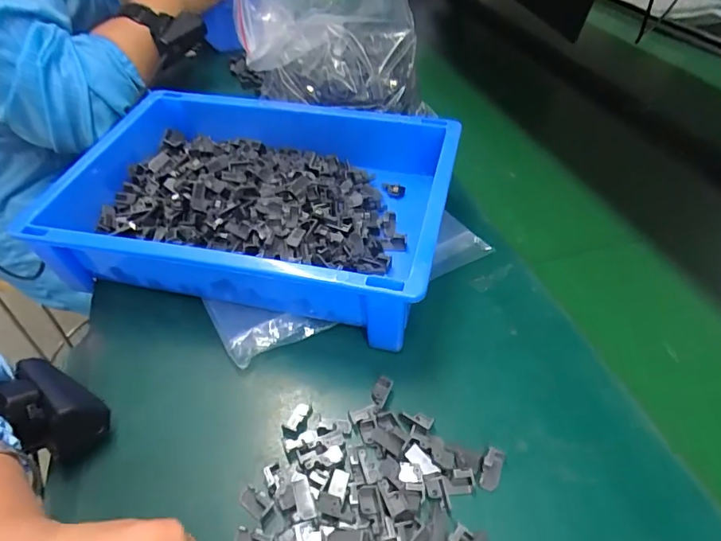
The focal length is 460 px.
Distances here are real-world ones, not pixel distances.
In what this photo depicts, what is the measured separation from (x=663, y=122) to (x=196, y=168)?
1.969 ft

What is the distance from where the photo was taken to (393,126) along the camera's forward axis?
41.1cm

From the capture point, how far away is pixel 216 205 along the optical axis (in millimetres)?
375

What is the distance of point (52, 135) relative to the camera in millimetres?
506

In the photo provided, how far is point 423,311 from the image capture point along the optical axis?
1.139 feet

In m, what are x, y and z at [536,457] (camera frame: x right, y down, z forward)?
(0.104, 0.111, 0.272)

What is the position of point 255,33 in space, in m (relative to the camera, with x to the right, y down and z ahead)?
(-0.100, -0.228, 0.441)

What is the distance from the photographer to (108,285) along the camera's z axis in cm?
37.3

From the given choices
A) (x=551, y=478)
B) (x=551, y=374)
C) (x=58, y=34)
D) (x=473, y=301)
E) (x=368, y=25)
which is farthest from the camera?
(x=58, y=34)

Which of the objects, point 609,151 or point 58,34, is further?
point 609,151

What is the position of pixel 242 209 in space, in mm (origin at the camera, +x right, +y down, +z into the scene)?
(-93, -48, 362)

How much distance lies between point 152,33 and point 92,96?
119mm

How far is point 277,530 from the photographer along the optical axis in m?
0.245

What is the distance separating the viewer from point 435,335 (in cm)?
33.3

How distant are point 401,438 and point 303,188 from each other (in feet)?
0.705

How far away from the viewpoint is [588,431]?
278 mm

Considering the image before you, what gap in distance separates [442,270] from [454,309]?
0.040 meters

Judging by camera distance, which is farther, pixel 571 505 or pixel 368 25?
pixel 368 25

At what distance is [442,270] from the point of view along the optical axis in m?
0.375

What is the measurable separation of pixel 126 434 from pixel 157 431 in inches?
0.75

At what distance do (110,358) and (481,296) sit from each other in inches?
10.85

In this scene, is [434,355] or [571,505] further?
[434,355]

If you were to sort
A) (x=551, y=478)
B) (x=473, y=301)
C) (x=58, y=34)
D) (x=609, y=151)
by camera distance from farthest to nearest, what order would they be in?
(x=609, y=151) > (x=58, y=34) > (x=473, y=301) > (x=551, y=478)
